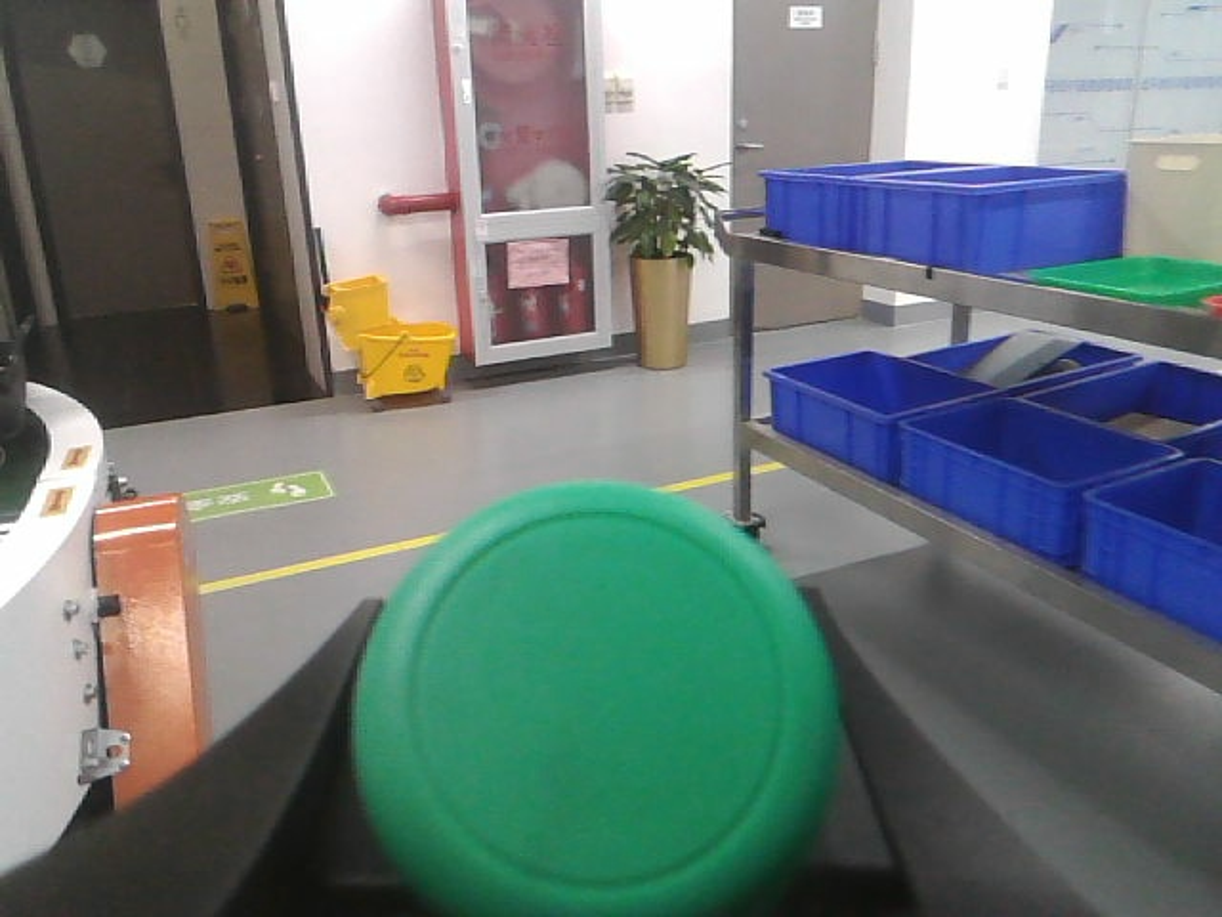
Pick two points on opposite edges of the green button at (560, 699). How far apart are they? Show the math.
Real size ≈ 4.1 cm
Endpoints: (356, 699), (837, 699)
Size in pixels = 837 - 356 = 481 px
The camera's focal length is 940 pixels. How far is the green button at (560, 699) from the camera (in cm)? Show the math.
Distance from the camera = focal length × real size / size in pixels = 940 × 4.1 / 481 = 8.0 cm
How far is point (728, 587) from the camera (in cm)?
8.5
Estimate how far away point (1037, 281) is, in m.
1.609
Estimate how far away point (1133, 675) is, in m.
1.998
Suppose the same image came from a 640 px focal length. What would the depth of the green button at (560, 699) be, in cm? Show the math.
Distance from the camera = focal length × real size / size in pixels = 640 × 4.1 / 481 = 5.5 cm
